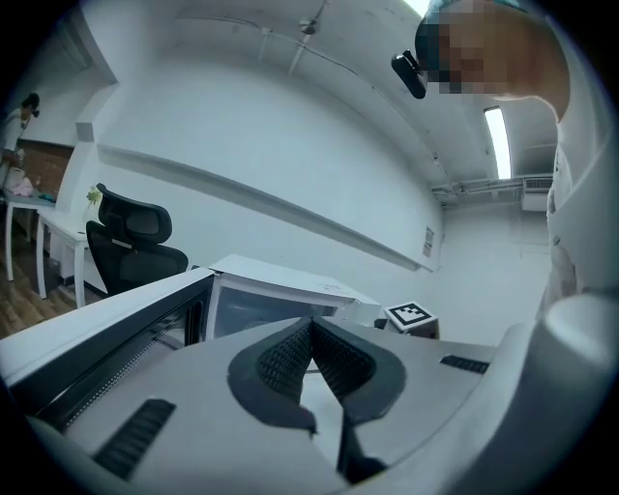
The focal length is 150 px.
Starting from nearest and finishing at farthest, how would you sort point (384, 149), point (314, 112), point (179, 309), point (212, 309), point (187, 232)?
point (179, 309), point (212, 309), point (187, 232), point (314, 112), point (384, 149)

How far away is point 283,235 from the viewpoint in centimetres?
138.2

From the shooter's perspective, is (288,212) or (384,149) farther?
(384,149)

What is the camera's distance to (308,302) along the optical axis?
1.058ft

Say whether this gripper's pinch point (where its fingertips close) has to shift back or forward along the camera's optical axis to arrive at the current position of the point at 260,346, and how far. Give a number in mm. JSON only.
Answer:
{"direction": "back", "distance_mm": 43}

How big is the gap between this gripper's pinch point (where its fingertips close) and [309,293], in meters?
0.217

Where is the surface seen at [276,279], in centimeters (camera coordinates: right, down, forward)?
(-7.8, 7.8, 33.0)

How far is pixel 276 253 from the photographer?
1.364 metres

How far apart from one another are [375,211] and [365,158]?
67.2cm

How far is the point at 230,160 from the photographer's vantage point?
3.373 ft

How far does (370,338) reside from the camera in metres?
0.073

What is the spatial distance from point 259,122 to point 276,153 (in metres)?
0.366

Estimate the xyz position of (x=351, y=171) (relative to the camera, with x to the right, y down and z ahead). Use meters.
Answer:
(0.466, -0.837, 1.489)

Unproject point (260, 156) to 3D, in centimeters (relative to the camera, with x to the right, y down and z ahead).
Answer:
(-42.7, -78.9, 111.8)

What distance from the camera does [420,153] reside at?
5.710ft

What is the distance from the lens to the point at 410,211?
198.0cm

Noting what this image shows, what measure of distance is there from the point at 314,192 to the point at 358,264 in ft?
3.301

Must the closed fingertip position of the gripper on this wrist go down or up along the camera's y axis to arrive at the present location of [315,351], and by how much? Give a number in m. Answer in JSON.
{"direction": "down", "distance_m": 0.027}

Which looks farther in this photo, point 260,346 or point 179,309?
point 179,309

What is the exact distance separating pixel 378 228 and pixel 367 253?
35.0cm

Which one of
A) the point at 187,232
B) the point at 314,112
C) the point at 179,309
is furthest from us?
the point at 314,112

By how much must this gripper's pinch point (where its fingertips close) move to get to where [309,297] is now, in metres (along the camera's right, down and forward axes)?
(-0.010, 0.063, 0.211)

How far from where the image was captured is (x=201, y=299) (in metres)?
0.200

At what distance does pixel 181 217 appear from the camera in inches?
40.08

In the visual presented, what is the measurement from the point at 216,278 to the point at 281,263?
1.153 m

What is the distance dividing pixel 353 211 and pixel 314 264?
714mm

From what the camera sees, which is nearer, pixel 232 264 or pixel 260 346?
pixel 260 346
